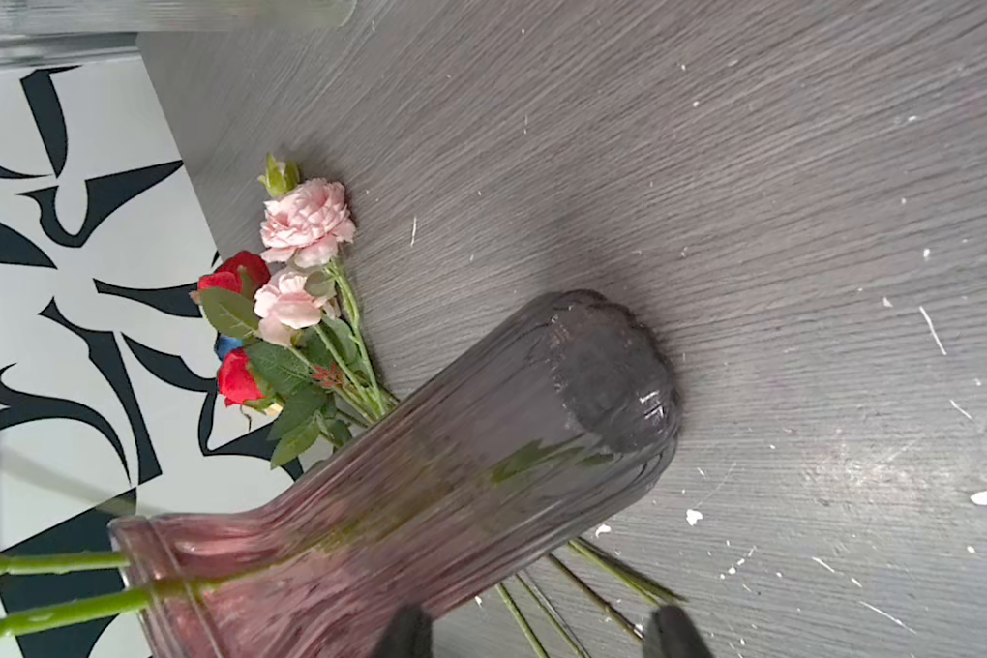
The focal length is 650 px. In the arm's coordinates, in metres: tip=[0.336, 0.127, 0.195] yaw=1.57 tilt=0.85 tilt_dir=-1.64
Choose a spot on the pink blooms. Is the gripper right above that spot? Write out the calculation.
Pink blooms: pixel (306, 221)
Spot straight below the gripper: (962, 270)
Offset right in the image ≈ -0.387 m
Offset up in the image ≈ -0.077 m (measured parallel to the ground, though from here the point appears above the landing spot)
Image right, in the arm's axes = (cos(yaw), sin(yaw)) = (cos(1.57), sin(1.57)) = (0.001, 1.000)
Image up, in the arm's axes = (-sin(yaw), cos(yaw)) = (-1.000, 0.001)
Move = offset right × image right + offset up × image up = -0.387 × (0.001, 1.000) + (-0.077) × (-1.000, 0.001) = (0.077, -0.387) m
Goal = tip + move = (0.336, 0.127) + (0.077, -0.387) = (0.413, -0.260) m
Distance to move = √(0.077² + (-0.387)²) = 0.395 m
Lined up (within 0.02 m)? 0.395 ≥ 0.02, so no
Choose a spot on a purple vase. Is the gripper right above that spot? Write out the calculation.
Purple vase: pixel (459, 482)
Spot straight below the gripper: (962, 270)
Offset right in the image ≈ -0.111 m
Offset up in the image ≈ -0.081 m
Image right, in the arm's axes = (cos(yaw), sin(yaw)) = (cos(1.57), sin(1.57)) = (0.001, 1.000)
Image up, in the arm's axes = (-sin(yaw), cos(yaw)) = (-1.000, 0.001)
Move = offset right × image right + offset up × image up = -0.111 × (0.001, 1.000) + (-0.081) × (-1.000, 0.001) = (0.081, -0.111) m
Goal = tip + move = (0.336, 0.127) + (0.081, -0.111) = (0.417, 0.016) m
Distance to move = √(0.081² + (-0.111)²) = 0.137 m
Lined up (within 0.02 m)? 0.137 ≥ 0.02, so no
